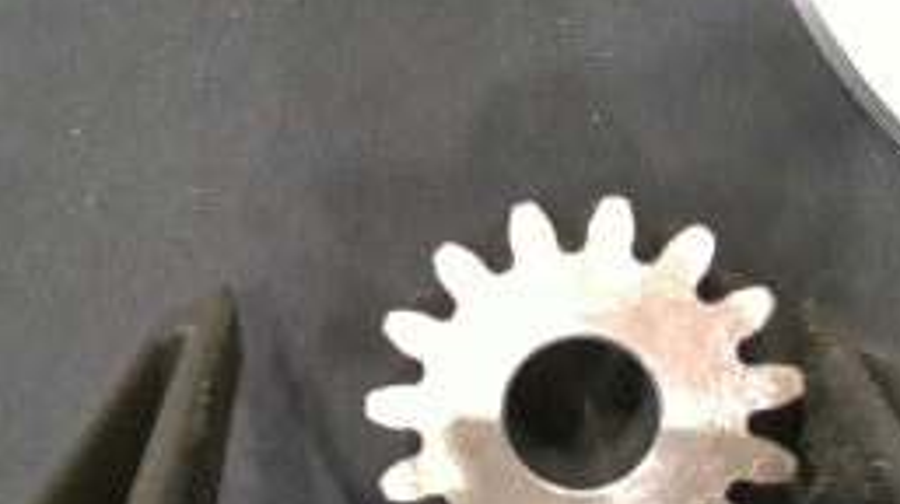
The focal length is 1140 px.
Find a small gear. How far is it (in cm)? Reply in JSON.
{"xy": [583, 400], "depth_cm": 13.4}
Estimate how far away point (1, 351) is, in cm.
14.1
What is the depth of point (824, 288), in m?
0.13
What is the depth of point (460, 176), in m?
0.13
